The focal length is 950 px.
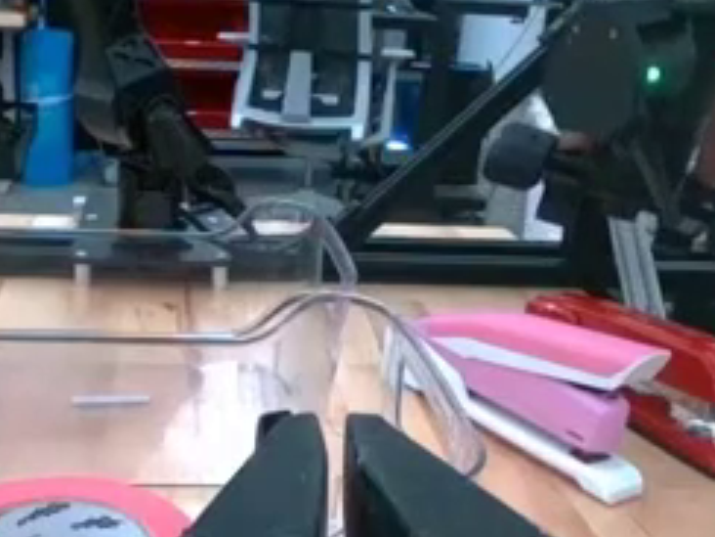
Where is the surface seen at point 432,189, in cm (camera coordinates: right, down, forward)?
(6.1, -6.7, 82.7)

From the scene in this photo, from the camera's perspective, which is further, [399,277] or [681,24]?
[399,277]

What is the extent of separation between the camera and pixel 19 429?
19.32 inches

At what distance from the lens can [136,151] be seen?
0.70 metres

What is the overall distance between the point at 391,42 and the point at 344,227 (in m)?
3.14

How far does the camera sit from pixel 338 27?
357.0 cm

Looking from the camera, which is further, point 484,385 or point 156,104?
point 156,104

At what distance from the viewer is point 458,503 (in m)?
0.08

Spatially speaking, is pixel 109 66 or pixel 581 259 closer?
pixel 109 66

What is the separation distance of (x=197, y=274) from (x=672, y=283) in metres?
0.40

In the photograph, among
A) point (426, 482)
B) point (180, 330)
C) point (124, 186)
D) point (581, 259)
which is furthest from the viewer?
point (581, 259)

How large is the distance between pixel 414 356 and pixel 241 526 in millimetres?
301

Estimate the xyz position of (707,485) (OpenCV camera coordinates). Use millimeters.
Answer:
(182, 114, 515)

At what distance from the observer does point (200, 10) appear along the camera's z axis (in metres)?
3.50

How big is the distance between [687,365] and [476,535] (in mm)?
494

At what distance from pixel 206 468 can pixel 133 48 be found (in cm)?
34.5

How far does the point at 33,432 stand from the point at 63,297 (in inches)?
8.37

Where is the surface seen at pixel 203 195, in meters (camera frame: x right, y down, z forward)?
(-0.124, -0.058, 0.750)

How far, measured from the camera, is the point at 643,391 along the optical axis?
577 mm

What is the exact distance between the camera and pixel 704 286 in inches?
32.87

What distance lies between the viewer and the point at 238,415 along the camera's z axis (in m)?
0.51

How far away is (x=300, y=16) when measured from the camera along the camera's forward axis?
11.570ft

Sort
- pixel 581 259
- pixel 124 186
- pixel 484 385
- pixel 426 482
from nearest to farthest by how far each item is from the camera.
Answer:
pixel 426 482 < pixel 484 385 < pixel 124 186 < pixel 581 259
